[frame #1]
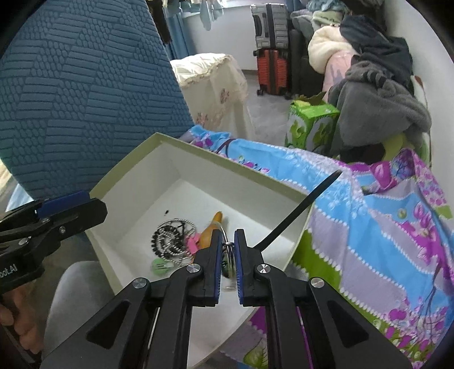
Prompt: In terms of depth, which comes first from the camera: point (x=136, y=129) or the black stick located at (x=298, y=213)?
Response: The black stick located at (x=298, y=213).

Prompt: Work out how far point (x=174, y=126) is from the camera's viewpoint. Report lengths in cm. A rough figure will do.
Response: 34 cm.

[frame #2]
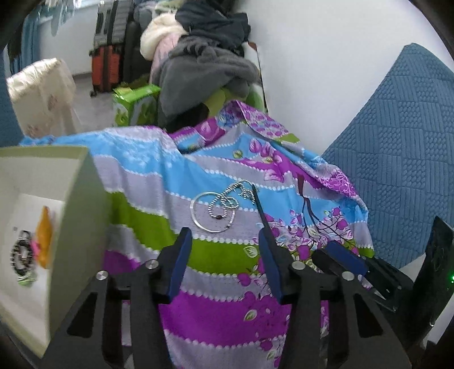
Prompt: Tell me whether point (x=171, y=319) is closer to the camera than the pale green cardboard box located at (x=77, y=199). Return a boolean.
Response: False

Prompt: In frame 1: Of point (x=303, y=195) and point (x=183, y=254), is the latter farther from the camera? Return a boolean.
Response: True

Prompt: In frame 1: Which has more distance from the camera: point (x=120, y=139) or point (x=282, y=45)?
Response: Point (x=282, y=45).

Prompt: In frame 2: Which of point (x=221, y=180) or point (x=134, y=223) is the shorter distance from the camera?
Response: Point (x=134, y=223).

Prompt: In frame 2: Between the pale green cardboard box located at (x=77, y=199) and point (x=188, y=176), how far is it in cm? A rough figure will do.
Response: 18 cm.

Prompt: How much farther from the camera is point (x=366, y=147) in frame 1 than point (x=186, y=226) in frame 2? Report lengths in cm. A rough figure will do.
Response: 18 cm.

